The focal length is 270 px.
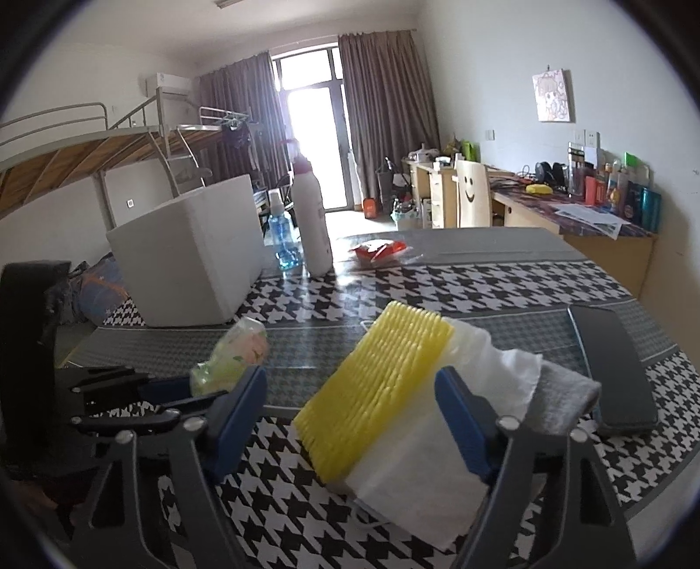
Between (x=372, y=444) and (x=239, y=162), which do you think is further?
(x=239, y=162)

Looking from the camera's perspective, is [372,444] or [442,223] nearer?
[372,444]

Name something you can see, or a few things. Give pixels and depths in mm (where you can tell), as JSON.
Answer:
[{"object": "yellow foam net", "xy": [376, 389]}, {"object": "white tissue", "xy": [433, 464], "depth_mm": 103}, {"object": "black phone", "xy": [613, 358]}, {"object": "grey cloth", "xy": [565, 393], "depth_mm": 92}]

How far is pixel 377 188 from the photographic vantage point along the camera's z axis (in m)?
3.412

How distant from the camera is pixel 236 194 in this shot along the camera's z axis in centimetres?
32.9

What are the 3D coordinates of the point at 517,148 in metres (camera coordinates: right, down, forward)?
(1.119, -1.006, 1.325)

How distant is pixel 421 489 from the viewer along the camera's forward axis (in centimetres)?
9.7

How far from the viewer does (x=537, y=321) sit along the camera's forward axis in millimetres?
232

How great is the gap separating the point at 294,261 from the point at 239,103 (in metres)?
3.945

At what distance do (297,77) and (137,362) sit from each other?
4170 mm

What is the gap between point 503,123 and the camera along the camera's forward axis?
54.89 inches

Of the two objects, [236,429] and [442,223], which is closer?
[236,429]

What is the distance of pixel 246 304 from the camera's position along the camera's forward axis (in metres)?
0.344

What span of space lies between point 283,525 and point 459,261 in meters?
0.379

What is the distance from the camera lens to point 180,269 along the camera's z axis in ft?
0.875

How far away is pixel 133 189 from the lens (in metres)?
2.002

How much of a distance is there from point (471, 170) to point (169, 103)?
12.444 ft

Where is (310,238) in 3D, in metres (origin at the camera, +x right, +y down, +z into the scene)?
(-0.054, -0.082, 0.355)
